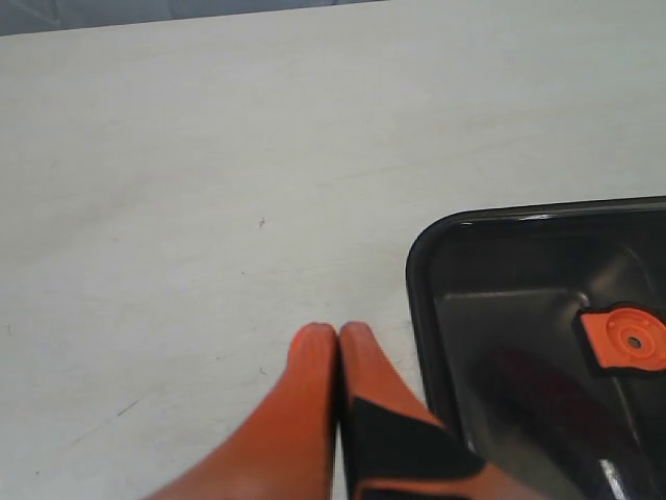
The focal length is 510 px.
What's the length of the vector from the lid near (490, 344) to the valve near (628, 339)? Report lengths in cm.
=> 8.0
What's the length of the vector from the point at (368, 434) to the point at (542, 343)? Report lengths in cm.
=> 25.9
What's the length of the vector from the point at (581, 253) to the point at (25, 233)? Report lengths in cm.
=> 34.1
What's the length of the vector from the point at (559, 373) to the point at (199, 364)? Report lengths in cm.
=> 20.2
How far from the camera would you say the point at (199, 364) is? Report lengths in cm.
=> 28.8
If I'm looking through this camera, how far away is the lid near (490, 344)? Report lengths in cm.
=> 29.9
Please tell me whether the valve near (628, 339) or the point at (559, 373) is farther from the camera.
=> point at (559, 373)
